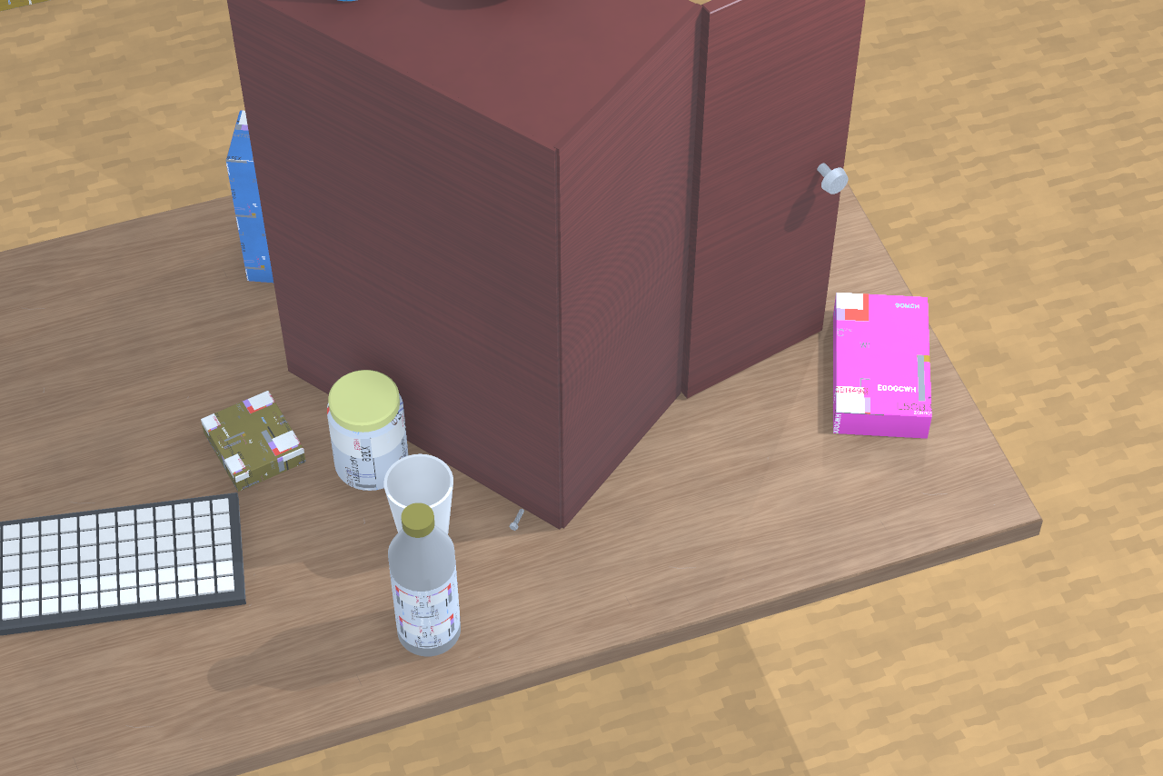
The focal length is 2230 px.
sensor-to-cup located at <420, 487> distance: 7 ft
